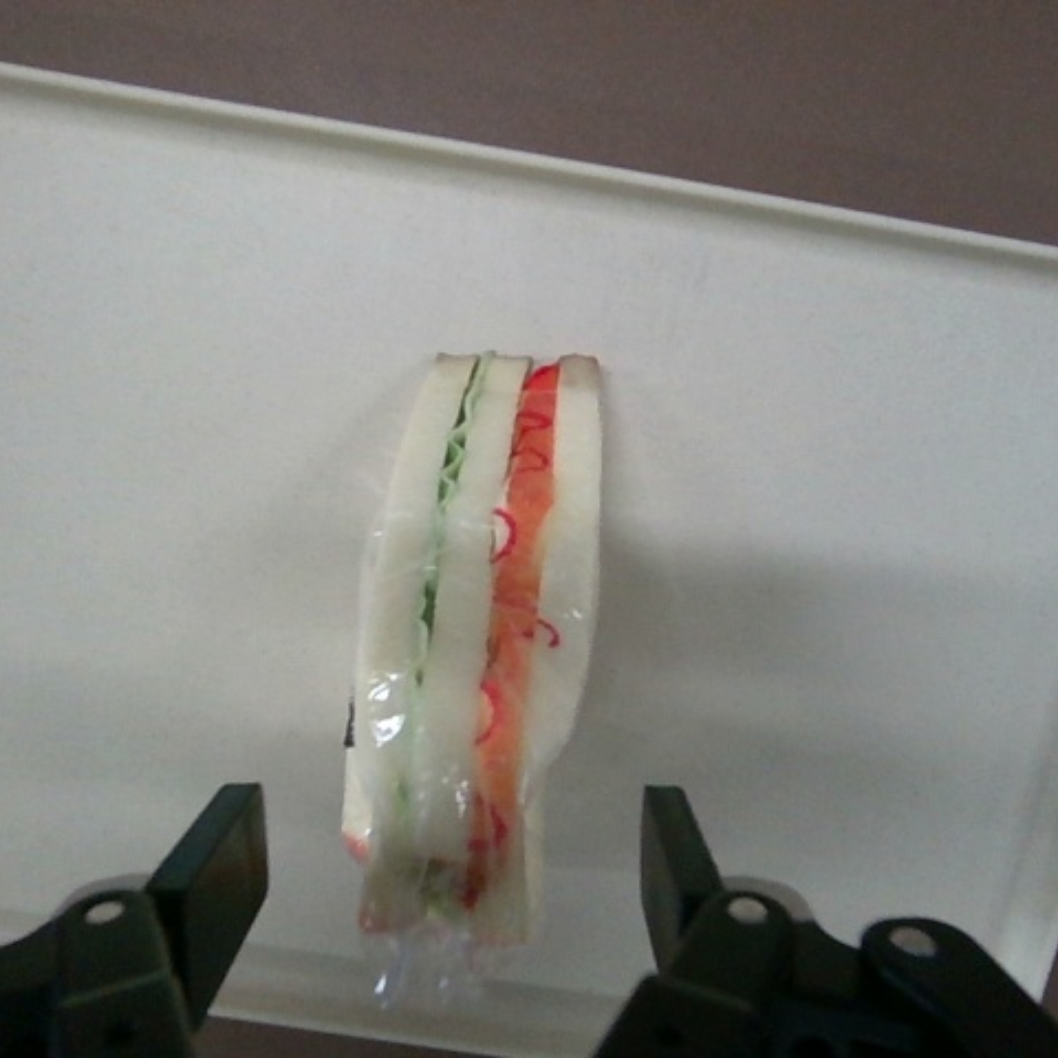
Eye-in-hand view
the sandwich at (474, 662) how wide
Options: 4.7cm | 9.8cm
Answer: 4.7cm
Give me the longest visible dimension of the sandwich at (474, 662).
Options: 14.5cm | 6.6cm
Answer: 14.5cm
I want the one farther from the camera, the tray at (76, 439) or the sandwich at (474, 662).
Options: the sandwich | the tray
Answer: the tray
